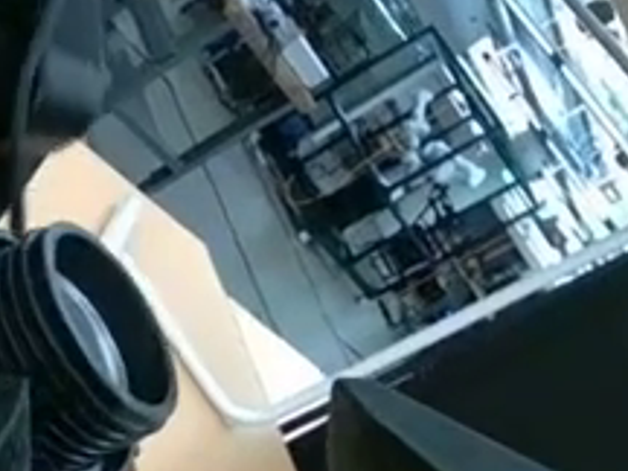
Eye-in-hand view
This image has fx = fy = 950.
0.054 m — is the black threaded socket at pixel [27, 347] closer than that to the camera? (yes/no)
No.
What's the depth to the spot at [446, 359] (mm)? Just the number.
1463
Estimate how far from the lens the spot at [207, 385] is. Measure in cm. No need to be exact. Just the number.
118
